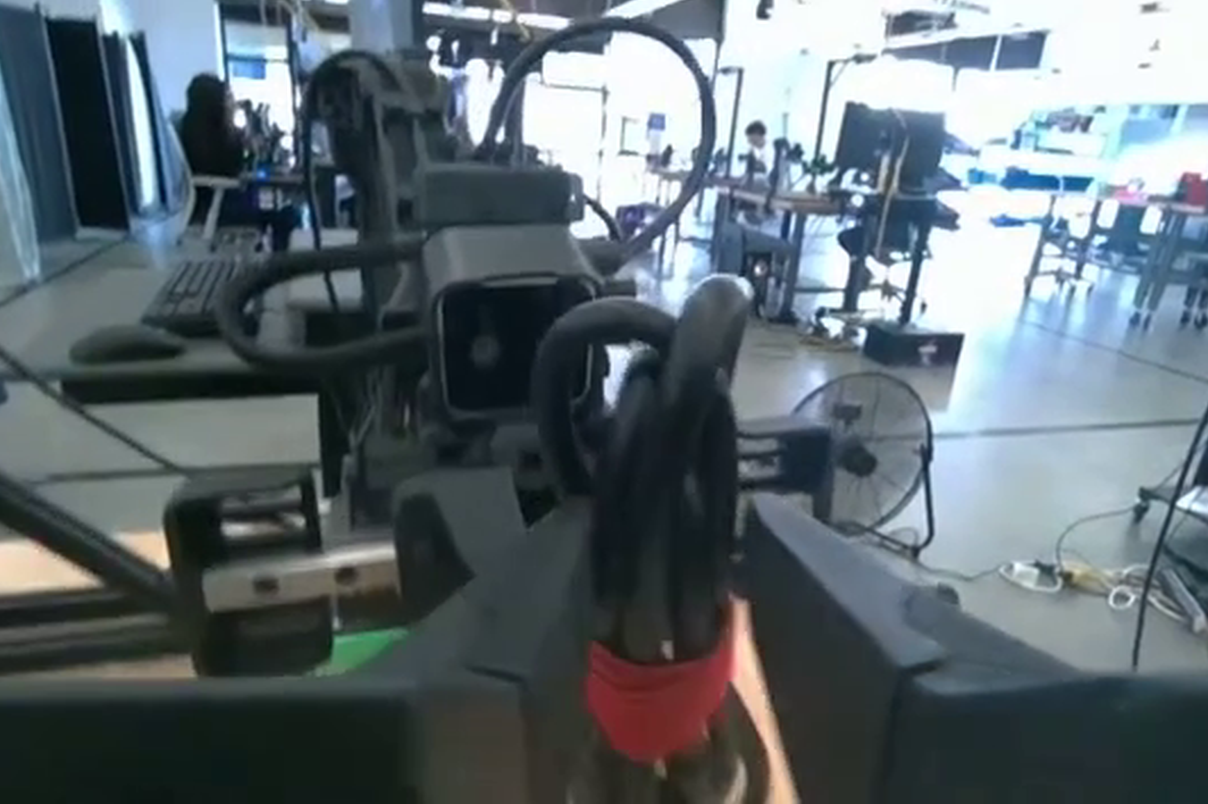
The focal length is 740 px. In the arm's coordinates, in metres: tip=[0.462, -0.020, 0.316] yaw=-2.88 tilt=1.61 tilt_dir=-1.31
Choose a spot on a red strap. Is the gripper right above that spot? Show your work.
Red strap: at (652, 700)
Spot straight below the gripper: (675, 524)
Error right in the picture ~ 0.000 m
Error up in the picture ~ 0.001 m
Picture right, in the arm's axes = (cos(yaw), sin(yaw)) = (cos(-2.88), sin(-2.88)) = (-0.966, -0.259)
Picture up, in the arm's axes = (-sin(yaw), cos(yaw)) = (0.259, -0.966)
Move = error right * picture right + error up * picture up = 0.000 * (-0.966, -0.259) + 0.001 * (0.259, -0.966) = (0.000, -0.001) m
New position = tip + move = (0.462, -0.020) + (0.000, -0.001) = (0.462, -0.021) m
Length of the move = sqrt(0.000**2 + (-0.001)**2) = 0.001 m
Lined up (within 0.02 m)? 0.001 < 0.02, so yes
